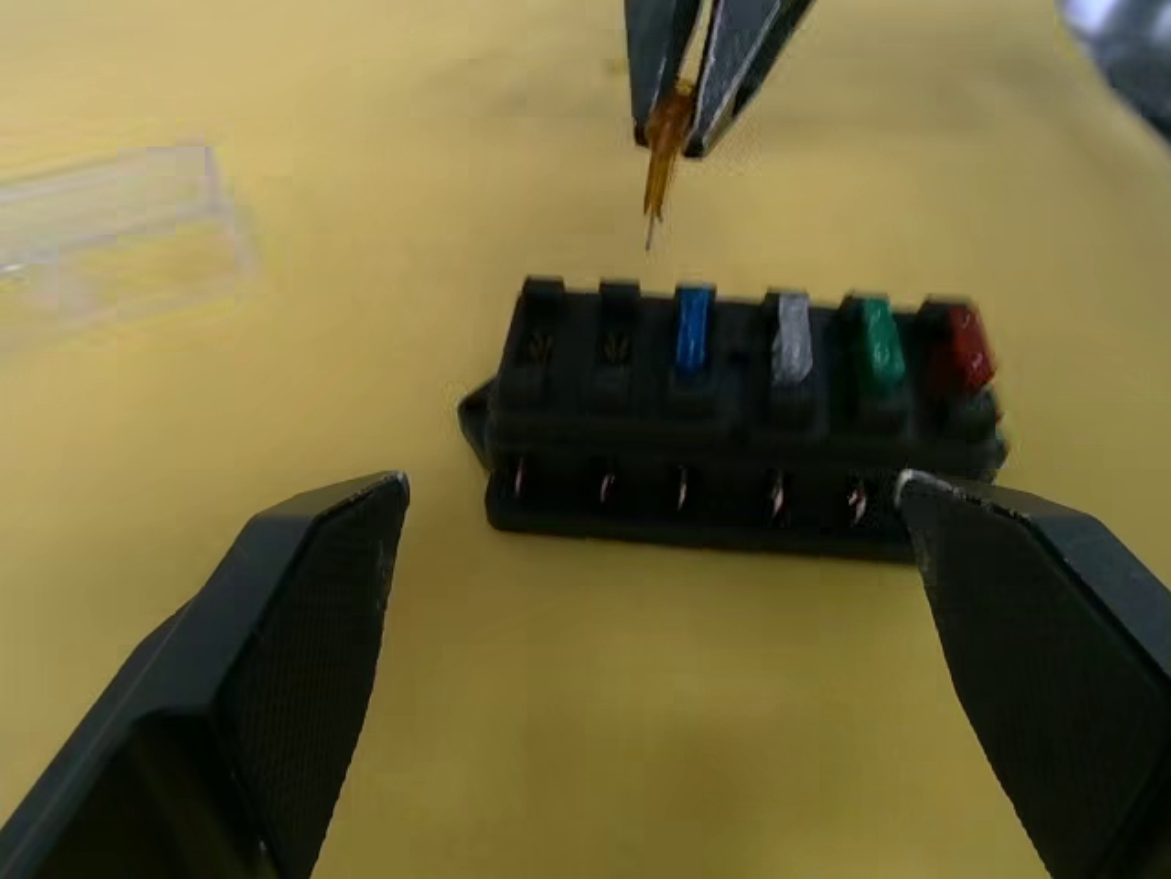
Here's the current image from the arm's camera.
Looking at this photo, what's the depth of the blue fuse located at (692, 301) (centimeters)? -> 13.7 cm
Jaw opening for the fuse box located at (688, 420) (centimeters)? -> 4.8 cm
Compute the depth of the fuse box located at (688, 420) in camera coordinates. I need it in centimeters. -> 12.9 cm
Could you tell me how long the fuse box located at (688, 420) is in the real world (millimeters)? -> 102 mm
